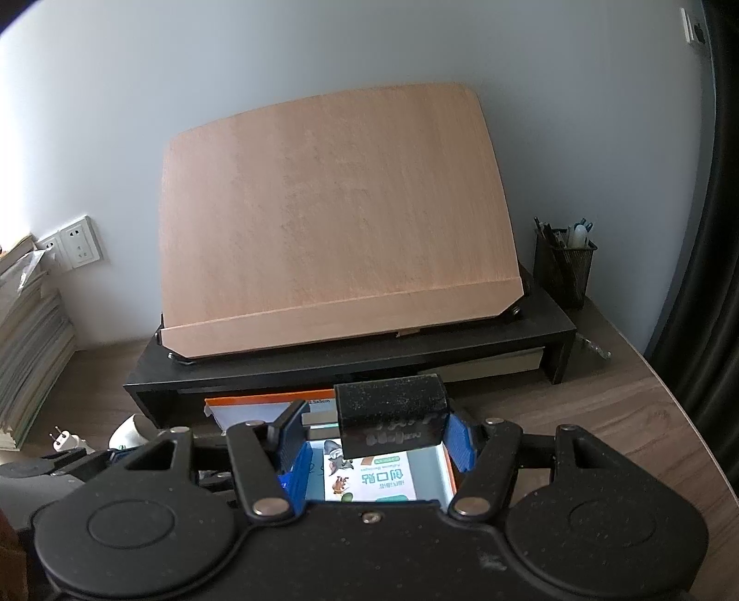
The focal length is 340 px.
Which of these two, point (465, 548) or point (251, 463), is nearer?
point (465, 548)

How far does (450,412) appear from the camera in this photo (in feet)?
0.383

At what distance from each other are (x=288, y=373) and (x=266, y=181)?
0.658 feet

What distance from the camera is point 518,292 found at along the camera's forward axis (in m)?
0.315

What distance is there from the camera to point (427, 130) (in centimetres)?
32.7

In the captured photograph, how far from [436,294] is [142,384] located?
32.3cm

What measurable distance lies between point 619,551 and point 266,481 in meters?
0.069

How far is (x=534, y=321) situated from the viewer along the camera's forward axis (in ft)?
1.043

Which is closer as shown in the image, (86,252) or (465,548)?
(465,548)

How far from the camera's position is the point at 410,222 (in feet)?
1.082

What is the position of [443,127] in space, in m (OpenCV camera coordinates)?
(0.077, -0.213, 0.327)

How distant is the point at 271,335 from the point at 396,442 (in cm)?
22.7

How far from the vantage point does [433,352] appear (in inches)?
11.96

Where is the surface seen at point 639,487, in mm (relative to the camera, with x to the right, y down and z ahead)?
(56, 34, 50)

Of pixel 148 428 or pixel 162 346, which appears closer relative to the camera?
pixel 148 428

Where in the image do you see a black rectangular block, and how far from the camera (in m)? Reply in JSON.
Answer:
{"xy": [393, 419], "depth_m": 0.114}

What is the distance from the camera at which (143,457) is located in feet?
0.224

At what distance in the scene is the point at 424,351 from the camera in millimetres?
306
